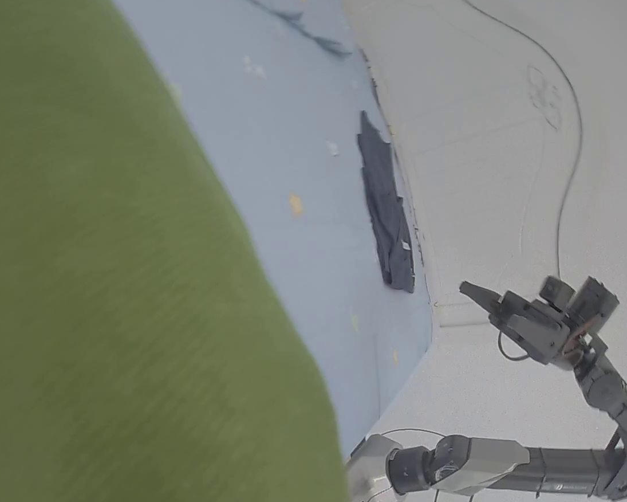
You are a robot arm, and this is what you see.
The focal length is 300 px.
Prompt: From the camera, how far is point (x=471, y=336)?
A) 50.5 centimetres B) 99.5 centimetres
Response: B

Prompt: From the camera, how far is point (x=474, y=140)?
A) 145.8 centimetres B) 217.1 centimetres C) 97.8 centimetres
Response: C

Prompt: From the camera, how far is point (x=351, y=97)?
A) 158.0 centimetres B) 295.2 centimetres C) 84.5 centimetres D) 45.2 centimetres
Response: C

Prompt: From the camera, how far is point (x=339, y=290)?
A) 209.3 centimetres B) 103.5 centimetres C) 25.3 centimetres D) 51.2 centimetres
Response: D

Prompt: From the camera, how far is point (x=415, y=115)?
A) 107.5 centimetres B) 222.6 centimetres
Response: A

